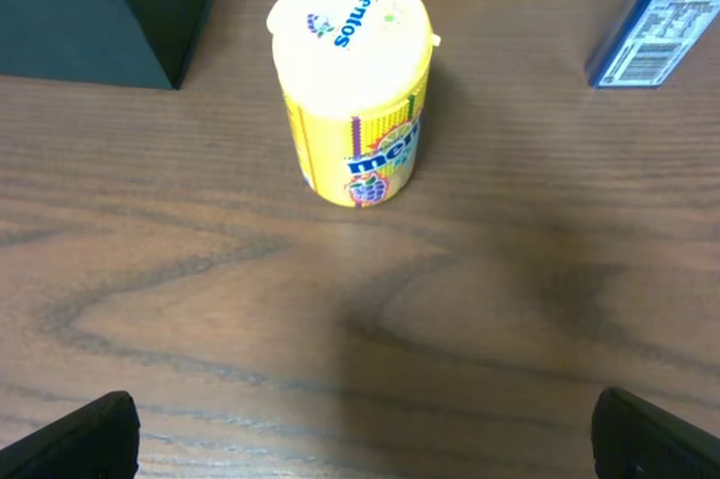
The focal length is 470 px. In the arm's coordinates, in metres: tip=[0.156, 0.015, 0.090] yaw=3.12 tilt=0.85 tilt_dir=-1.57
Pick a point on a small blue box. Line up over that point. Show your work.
Small blue box: pixel (660, 26)
Spot straight below the gripper: (365, 445)
Gap right in the picture ≈ 0.137 m
Gap up in the picture ≈ 0.179 m
Picture right, in the arm's axes = (cos(yaw), sin(yaw)) = (cos(3.12), sin(3.12)) = (-1.000, 0.022)
Picture up, in the arm's axes = (-sin(yaw), cos(yaw)) = (-0.022, -1.000)
Move = gap right × picture right + gap up × picture up = 0.137 × (-1.000, 0.022) + 0.179 × (-0.022, -1.000) = (-0.141, -0.176) m
Target = tip + move = (0.156, 0.015) + (-0.141, -0.176) = (0.015, -0.161) m
Distance to move = √((-0.141)² + (-0.176)²) = 0.226 m
Lined up before the move (within 0.02 m)? 0.226 ≥ 0.02, so no
